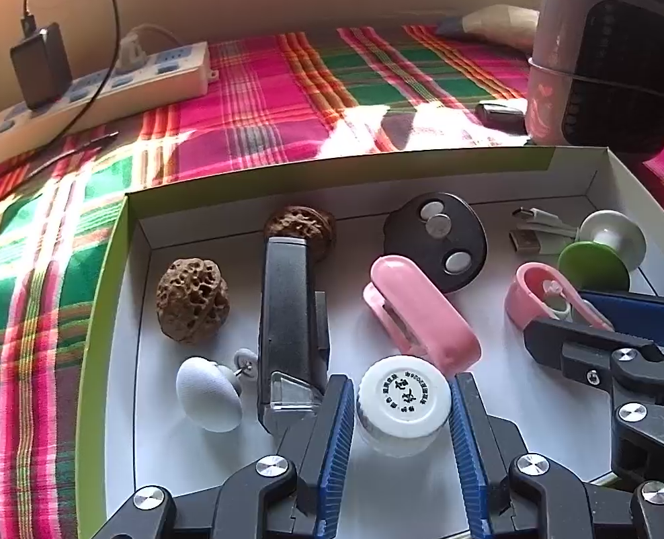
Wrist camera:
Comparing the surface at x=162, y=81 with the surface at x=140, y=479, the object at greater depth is the surface at x=162, y=81.
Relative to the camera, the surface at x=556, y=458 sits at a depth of 0.116 m.
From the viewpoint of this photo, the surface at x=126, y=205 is 0.159 m away.
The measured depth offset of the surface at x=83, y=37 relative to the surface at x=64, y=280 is 0.176 m.
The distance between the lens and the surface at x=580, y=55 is 0.173 m.
